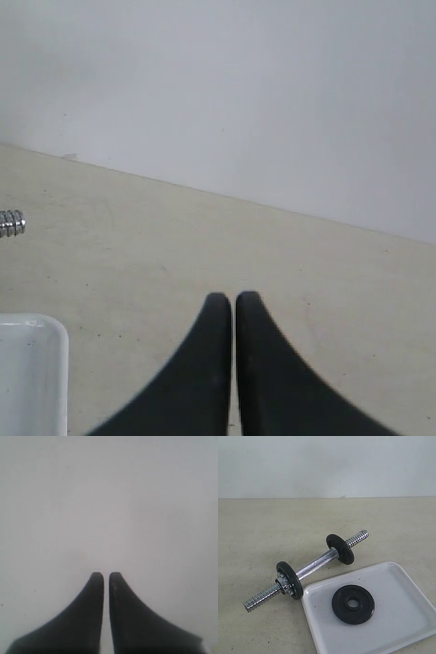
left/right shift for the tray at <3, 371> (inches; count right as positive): -6.6
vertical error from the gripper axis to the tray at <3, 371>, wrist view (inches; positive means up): -6.4
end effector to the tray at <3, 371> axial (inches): 6.9
